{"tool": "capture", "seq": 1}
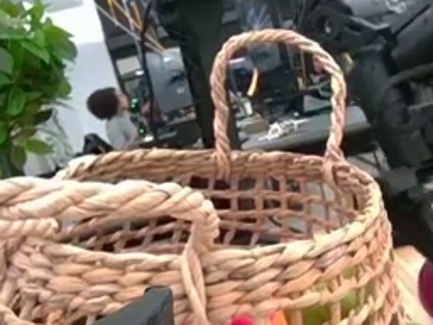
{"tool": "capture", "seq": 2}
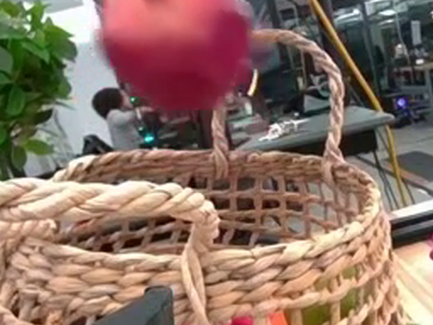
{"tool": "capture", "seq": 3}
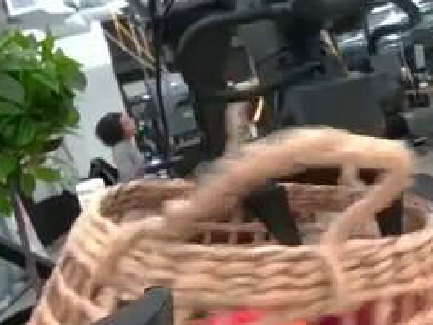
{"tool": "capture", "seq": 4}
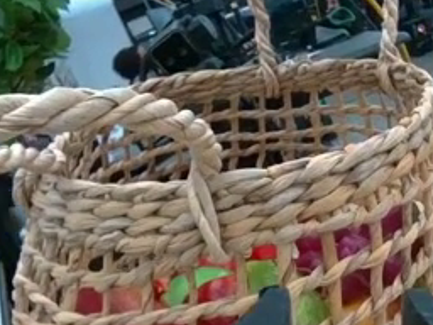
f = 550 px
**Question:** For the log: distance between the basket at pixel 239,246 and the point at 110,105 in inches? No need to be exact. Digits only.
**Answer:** 3

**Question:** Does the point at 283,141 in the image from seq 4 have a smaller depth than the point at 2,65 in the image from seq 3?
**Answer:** yes

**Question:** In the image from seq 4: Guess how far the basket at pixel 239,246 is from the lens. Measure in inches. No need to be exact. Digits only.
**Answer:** 8

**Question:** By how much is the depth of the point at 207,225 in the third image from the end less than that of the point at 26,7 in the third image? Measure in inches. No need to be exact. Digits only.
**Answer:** 179

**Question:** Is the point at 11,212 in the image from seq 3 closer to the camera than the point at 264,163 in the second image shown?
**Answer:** no

